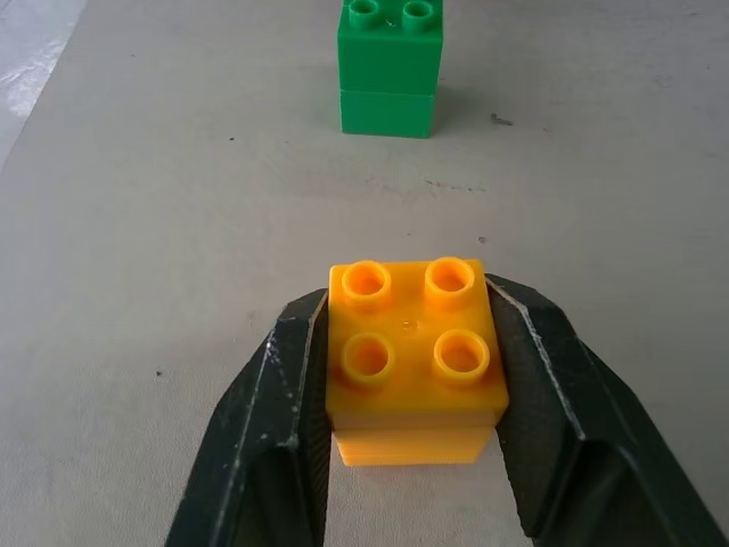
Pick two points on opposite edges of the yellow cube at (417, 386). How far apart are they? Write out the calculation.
True size ≈ 4.1 cm
Endpoints: (414, 262), (419, 462)
Size in pixels = √((419 - 414)² + (462 - 262)²) = 200 px
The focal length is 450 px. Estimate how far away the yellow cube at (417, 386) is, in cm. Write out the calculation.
Distance = focal length × true size / size in pixels = 450 × 4.1 / 200 = 9.2 cm
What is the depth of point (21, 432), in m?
0.108
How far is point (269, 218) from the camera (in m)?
0.139
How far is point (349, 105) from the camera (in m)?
0.149
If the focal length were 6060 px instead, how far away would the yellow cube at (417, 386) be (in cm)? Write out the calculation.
Distance = focal length × true size / size in pixels = 6060 × 4.1 / 200 = 124.2 cm
